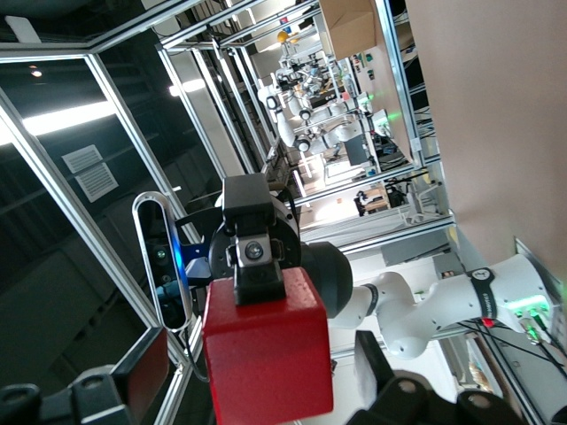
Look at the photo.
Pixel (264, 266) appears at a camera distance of 18.8 cm.
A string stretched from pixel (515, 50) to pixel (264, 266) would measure 71.3 cm.
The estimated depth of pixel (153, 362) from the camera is 13.6 cm.
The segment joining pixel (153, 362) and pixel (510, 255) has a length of 108.8 cm.
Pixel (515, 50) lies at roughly 63.6 cm from the camera.
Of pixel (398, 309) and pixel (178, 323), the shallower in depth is pixel (178, 323).
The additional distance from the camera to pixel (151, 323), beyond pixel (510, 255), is 22.2 cm.
